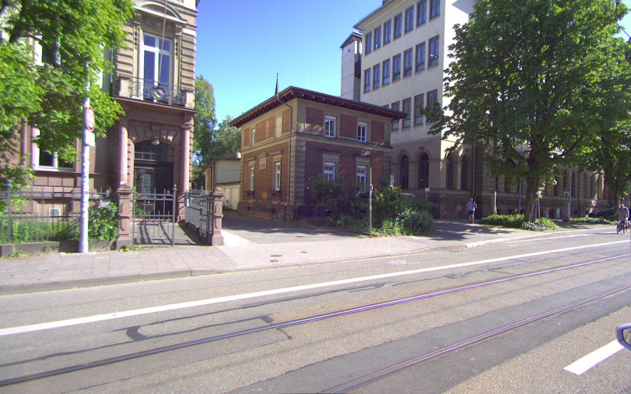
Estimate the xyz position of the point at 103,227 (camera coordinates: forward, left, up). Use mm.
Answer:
(8492, 5636, -701)

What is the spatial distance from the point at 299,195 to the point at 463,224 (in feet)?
34.1

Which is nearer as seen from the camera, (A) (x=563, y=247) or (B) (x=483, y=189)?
(A) (x=563, y=247)

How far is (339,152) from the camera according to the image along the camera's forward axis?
20480mm

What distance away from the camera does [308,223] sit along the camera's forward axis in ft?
56.4

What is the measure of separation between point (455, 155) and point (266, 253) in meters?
22.9

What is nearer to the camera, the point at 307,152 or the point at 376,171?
the point at 307,152

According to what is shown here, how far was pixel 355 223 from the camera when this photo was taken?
49.3ft

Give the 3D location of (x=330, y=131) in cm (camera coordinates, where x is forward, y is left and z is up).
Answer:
(2224, -84, 446)

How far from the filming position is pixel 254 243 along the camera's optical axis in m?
10.2

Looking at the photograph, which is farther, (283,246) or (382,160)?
(382,160)

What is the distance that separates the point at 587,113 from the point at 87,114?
22.6 meters

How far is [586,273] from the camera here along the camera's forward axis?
7.07m

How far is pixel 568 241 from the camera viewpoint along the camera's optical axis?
1326 cm

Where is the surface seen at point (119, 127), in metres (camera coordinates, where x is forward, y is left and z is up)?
(13.28, 8.15, 2.82)

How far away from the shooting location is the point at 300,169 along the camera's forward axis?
1912cm

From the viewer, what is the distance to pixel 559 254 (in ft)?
31.9

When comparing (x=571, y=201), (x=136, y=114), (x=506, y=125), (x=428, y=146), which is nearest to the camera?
(x=136, y=114)

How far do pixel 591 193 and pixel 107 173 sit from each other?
52.3 metres

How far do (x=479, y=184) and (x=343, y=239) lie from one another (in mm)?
20869

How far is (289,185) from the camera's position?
19.2m

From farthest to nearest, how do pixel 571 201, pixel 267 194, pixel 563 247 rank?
pixel 571 201 > pixel 267 194 > pixel 563 247

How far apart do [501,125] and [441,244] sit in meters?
10.1
